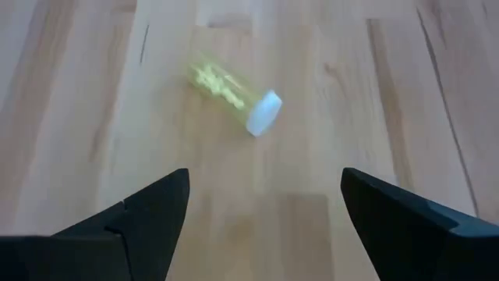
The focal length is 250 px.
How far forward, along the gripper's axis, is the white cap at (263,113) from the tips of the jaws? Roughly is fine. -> ~2in
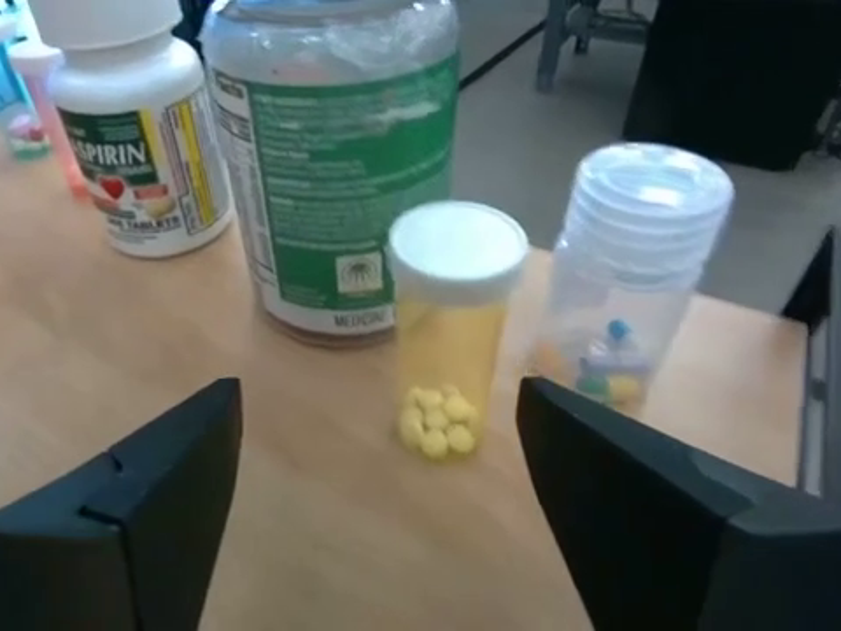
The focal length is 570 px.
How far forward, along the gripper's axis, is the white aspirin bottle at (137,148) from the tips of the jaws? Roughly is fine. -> ~4in
